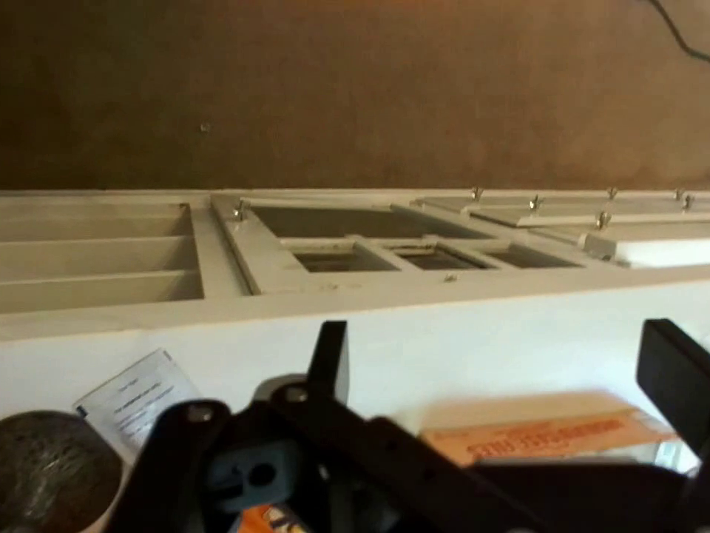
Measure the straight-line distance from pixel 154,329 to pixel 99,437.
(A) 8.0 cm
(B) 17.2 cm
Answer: A
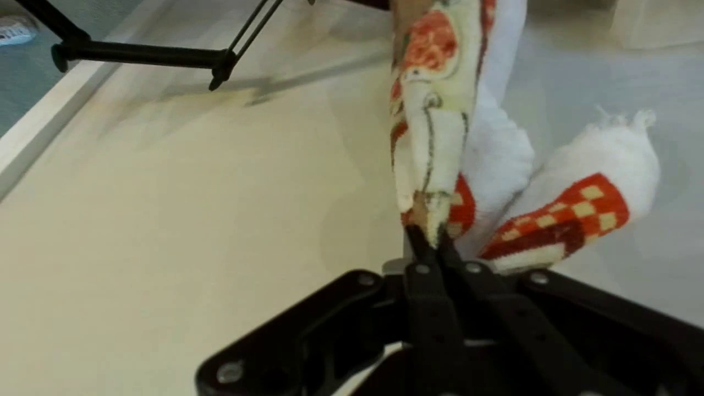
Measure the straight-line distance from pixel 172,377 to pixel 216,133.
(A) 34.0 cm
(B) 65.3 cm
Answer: A
